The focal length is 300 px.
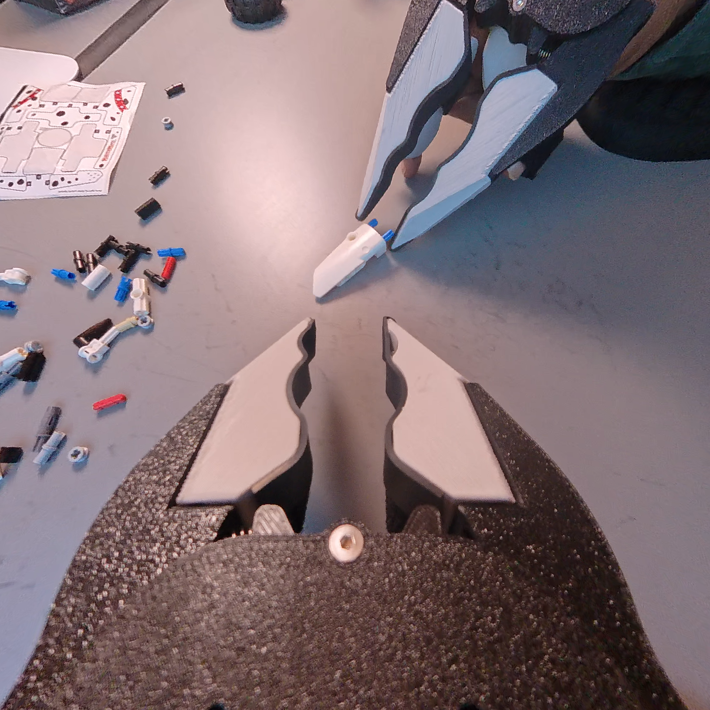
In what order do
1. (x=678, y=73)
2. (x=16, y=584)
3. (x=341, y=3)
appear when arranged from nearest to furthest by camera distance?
1. (x=16, y=584)
2. (x=678, y=73)
3. (x=341, y=3)

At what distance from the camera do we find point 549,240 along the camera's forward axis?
196 millimetres

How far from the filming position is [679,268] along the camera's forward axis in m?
0.185

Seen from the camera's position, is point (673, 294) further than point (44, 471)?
Yes

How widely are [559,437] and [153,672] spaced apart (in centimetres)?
17.3

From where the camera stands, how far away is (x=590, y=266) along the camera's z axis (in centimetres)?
18.8

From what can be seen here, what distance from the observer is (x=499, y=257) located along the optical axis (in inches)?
7.59

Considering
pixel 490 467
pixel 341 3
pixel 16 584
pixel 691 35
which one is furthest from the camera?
pixel 341 3

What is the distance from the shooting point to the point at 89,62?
11.09 inches

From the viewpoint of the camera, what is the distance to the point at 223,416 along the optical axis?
83mm

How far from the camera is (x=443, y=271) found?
0.190m

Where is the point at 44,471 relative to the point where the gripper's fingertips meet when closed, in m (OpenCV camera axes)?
(-0.160, 0.074, 0.000)

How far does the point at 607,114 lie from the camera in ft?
0.713

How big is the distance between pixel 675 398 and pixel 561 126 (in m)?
0.149

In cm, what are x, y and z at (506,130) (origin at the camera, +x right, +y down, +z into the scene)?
(7.3, -10.8, 14.3)

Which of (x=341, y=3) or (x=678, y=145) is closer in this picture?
(x=678, y=145)

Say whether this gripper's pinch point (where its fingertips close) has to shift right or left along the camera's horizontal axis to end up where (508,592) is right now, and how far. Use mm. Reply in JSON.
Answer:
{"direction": "right", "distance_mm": 24}

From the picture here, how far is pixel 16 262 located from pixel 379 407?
0.857 ft

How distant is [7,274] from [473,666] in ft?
0.975

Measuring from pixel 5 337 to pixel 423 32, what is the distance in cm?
28.8

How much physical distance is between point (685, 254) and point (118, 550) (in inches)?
11.91

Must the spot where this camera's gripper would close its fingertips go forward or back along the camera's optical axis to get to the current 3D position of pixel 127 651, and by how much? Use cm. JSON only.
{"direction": "back", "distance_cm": 11.2}

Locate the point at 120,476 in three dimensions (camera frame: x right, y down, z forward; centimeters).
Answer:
(-11.9, 6.2, 15.1)

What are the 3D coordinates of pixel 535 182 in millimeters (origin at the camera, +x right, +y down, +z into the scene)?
(130, -125, 215)

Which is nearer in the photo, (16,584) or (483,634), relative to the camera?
(483,634)

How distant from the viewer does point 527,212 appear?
0.205 m

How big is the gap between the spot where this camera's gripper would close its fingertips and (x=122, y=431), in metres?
0.137
